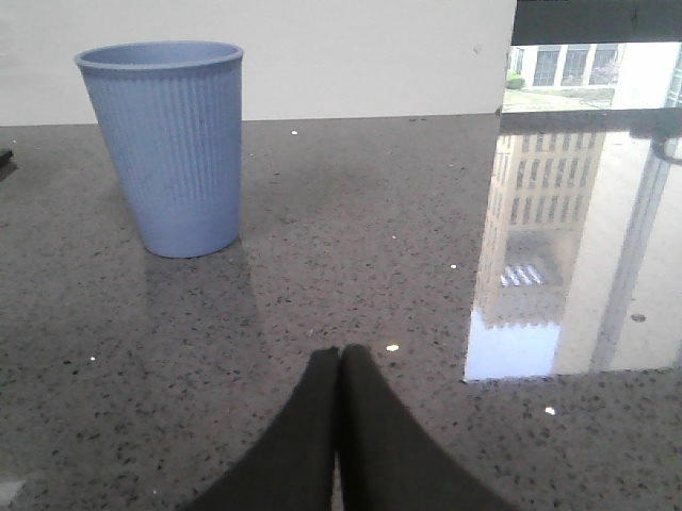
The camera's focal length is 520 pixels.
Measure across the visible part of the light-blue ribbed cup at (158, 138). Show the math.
Actual size: about 12.2 cm
Edges: (158, 42), (158, 253)
Size in pixels = 253 - 42 = 211 px
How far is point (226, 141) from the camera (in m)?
0.272
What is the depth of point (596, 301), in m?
0.260
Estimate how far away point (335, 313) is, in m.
0.252
